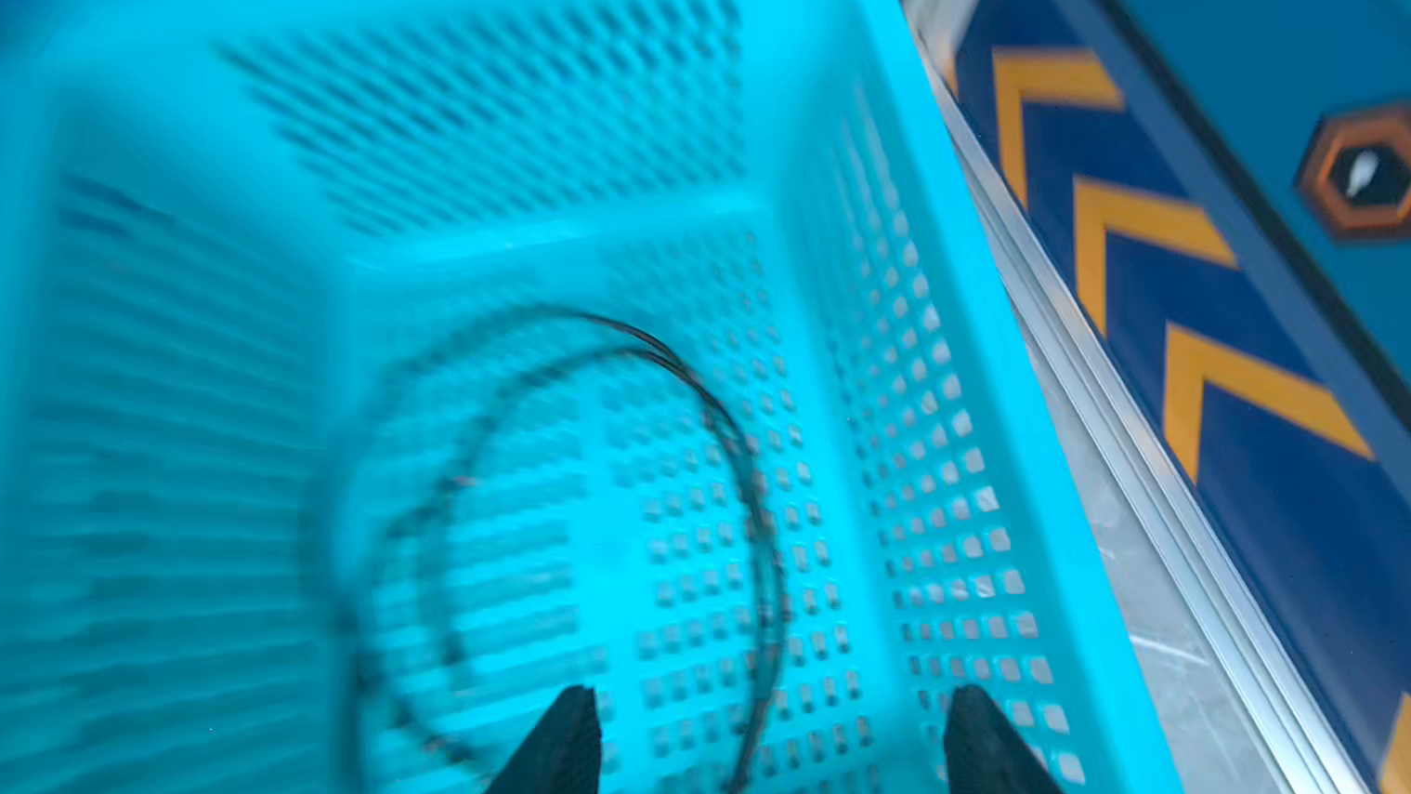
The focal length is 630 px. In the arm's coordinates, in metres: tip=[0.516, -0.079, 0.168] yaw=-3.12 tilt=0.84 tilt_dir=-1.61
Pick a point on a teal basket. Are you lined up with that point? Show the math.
Teal basket: at (273, 171)
Going straight down, the gripper lands at: (756, 667)
Error right in the image ~ -0.186 m
Error up in the image ~ 0.157 m
Image right, in the arm's axes = (cos(yaw), sin(yaw)) = (cos(-3.12), sin(-3.12)) = (-1.000, -0.022)
Image up, in the arm's axes = (-sin(yaw), cos(yaw)) = (0.022, -1.000)
Move = error right * image right + error up * image up = -0.186 * (-1.000, -0.022) + 0.157 * (0.022, -1.000) = (0.189, -0.153) m
Target = tip + move = (0.516, -0.079) + (0.189, -0.153) = (0.705, -0.232) m
Distance to move = sqrt(0.189**2 + (-0.153)**2) = 0.243 m
Lined up (within 0.02 m)? 0.243 >= 0.02, so no
